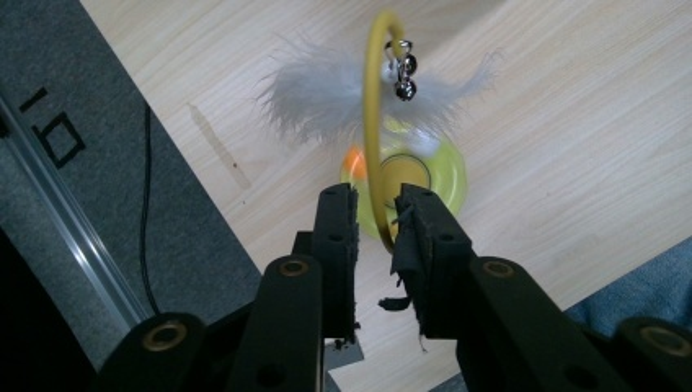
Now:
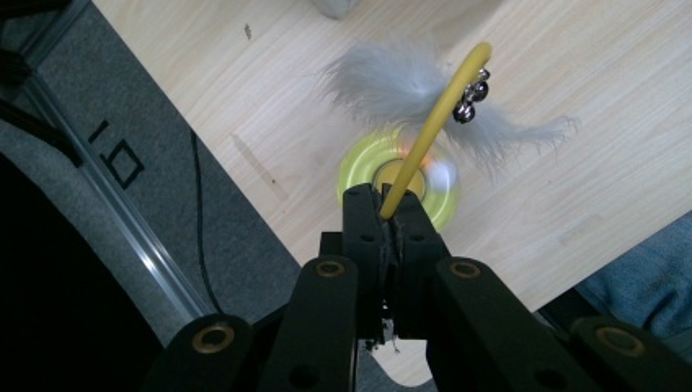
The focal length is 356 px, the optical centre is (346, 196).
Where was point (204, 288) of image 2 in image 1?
[142, 286]
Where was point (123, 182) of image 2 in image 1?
[57, 160]
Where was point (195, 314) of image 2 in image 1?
[127, 315]
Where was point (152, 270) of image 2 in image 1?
[82, 262]
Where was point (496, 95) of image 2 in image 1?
[499, 93]
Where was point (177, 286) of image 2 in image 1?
[110, 282]
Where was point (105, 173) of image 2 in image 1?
[36, 148]
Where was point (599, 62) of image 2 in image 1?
[610, 70]
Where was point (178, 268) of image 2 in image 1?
[114, 263]
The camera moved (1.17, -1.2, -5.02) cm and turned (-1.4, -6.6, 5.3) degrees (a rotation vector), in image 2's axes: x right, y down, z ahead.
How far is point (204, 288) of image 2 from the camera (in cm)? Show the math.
Same point in image 1: (142, 286)
Lens distortion: small
Without the rotation = (142, 286) rotated by (1.4, 6.6, -5.3) degrees = (202, 288)
Shift in x = 202 - 204 = -2 px, too small to triangulate
Estimated depth ≈ 111.6 cm
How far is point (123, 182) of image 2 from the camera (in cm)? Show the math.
Same point in image 1: (57, 160)
Lens distortion: small
Without the rotation = (57, 160) rotated by (1.4, 6.6, -5.3) degrees = (117, 177)
Shift in x = 117 - 123 = -6 px, too small to triangulate
Estimated depth ≈ 114.1 cm
